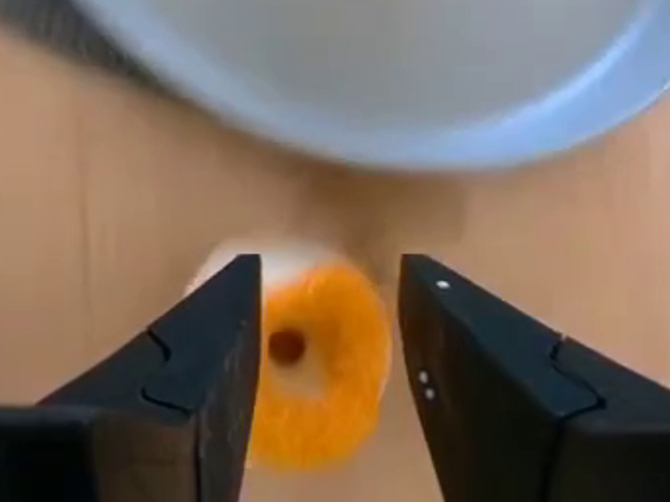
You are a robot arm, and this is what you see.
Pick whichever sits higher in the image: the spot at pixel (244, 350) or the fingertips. the fingertips
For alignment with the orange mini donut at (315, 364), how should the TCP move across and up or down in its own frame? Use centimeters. 0.2 centimeters to the right, then 2.6 centimeters down
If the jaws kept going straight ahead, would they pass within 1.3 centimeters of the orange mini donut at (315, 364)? no
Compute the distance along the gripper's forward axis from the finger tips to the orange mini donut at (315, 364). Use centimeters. 1.3 centimeters
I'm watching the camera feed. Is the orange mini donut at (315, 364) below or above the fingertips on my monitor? below
